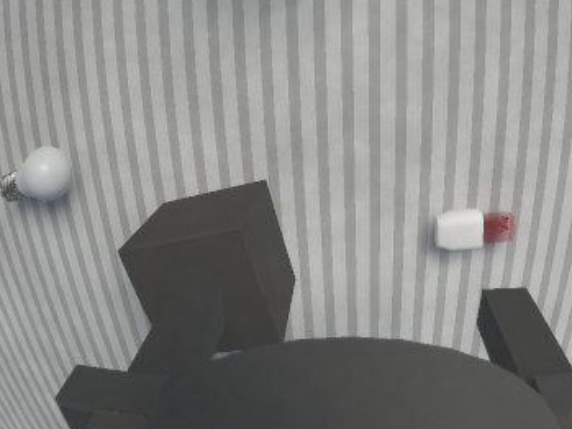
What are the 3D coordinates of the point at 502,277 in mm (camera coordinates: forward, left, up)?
(201, -103, -31)

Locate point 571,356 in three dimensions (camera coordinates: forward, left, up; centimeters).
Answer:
(21.5, -15.9, -8.3)

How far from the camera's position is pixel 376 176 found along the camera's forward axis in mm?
191

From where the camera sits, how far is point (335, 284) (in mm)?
213

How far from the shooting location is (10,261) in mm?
236

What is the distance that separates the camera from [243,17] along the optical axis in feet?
0.56

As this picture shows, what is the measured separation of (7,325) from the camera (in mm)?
258

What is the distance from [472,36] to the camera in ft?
0.53

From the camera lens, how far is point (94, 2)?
176 millimetres

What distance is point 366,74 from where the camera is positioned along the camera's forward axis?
0.17m
